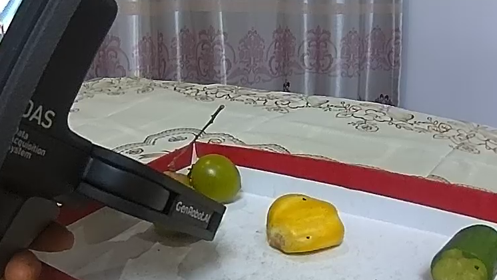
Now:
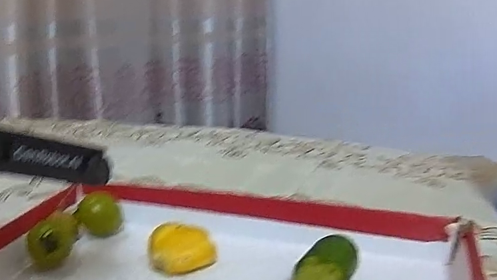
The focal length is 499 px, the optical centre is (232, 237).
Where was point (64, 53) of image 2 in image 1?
[188, 16]
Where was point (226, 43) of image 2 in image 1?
[358, 15]
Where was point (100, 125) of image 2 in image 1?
[224, 88]
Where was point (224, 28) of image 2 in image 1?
[355, 0]
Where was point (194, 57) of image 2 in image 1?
[324, 28]
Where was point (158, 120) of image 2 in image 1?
[285, 89]
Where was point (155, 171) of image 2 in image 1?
[280, 139]
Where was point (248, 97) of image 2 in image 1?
[378, 73]
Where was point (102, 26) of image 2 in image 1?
out of view
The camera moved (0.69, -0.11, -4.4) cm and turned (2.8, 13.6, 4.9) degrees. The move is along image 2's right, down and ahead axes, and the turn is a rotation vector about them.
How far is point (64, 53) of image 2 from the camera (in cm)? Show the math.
In image 1: (188, 16)
Lens distortion: too large to triangulate
Depth ≈ 108.4 cm
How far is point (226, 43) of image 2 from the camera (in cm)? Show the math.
In image 1: (358, 15)
Lens distortion: too large to triangulate
Depth ≈ 135.4 cm
